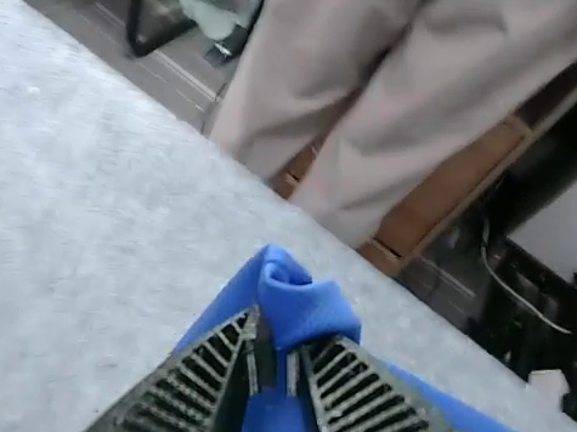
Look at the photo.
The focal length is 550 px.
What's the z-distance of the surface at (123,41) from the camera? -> 61.2 in, roughly.
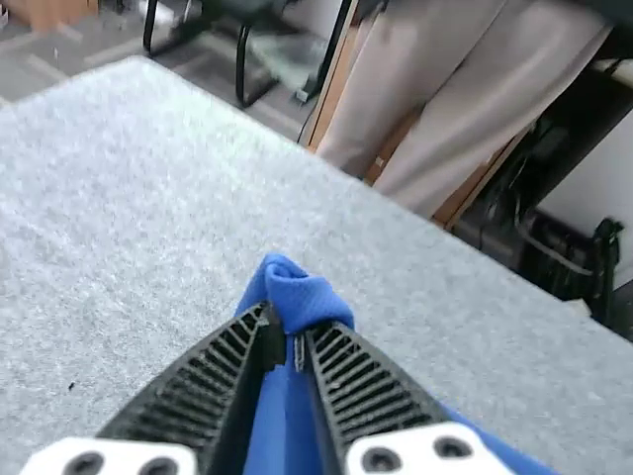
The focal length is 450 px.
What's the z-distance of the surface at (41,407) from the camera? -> 13.5 in, roughly.
